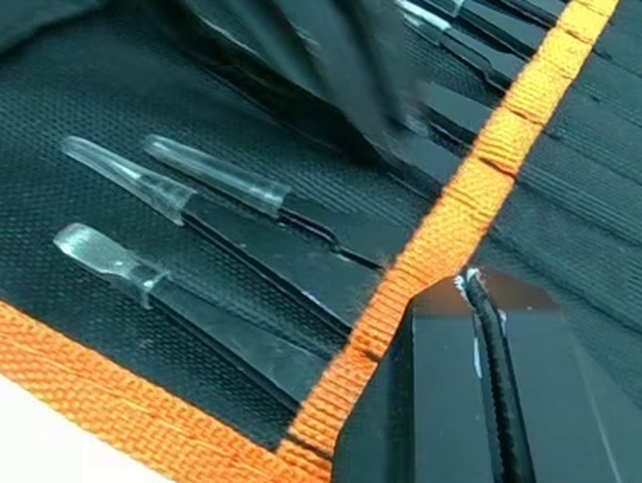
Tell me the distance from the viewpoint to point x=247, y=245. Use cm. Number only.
11
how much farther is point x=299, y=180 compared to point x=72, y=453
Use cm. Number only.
2
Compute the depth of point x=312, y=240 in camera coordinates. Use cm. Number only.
11
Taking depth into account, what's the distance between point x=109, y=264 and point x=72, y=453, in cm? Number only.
3
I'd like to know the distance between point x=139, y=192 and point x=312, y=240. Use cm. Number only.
3
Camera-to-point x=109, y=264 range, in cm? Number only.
11
